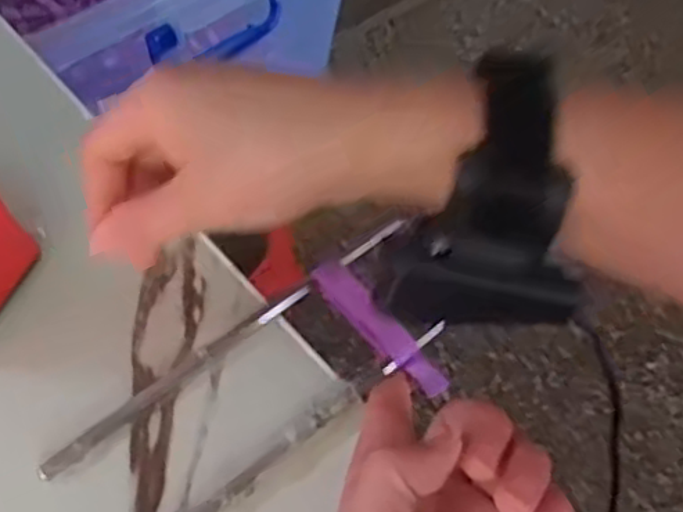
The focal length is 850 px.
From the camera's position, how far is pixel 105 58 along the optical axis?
0.712 metres

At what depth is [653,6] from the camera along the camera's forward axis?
147.9 centimetres

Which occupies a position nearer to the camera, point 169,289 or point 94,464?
point 94,464

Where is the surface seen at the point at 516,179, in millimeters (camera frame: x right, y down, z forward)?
(53, -24, 272)

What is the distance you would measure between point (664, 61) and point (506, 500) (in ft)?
4.181

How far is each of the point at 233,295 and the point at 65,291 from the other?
0.235 feet

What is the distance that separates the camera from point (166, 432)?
324mm

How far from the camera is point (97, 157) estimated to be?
0.309m

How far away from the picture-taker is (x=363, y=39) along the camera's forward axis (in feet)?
4.638

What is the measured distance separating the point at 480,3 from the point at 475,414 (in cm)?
126.9

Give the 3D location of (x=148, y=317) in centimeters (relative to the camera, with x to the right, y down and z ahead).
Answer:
(-8.1, 2.6, 35.0)

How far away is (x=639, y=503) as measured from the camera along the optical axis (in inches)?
41.78

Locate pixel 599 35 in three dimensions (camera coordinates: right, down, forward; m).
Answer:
(0.398, -0.345, 1.402)

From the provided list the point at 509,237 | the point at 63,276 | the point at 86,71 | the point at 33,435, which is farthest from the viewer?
the point at 86,71

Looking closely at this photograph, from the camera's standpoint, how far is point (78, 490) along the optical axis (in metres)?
0.308

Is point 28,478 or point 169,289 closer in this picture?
point 28,478

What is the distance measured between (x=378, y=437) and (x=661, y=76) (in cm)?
125.7

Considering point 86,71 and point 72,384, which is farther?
point 86,71

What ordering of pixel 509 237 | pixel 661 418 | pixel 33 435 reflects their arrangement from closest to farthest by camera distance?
1. pixel 509 237
2. pixel 33 435
3. pixel 661 418

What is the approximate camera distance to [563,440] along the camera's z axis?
1095 mm

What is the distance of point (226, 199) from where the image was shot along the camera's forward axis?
277mm

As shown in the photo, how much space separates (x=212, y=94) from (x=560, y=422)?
0.913 m

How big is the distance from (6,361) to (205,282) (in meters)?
0.089
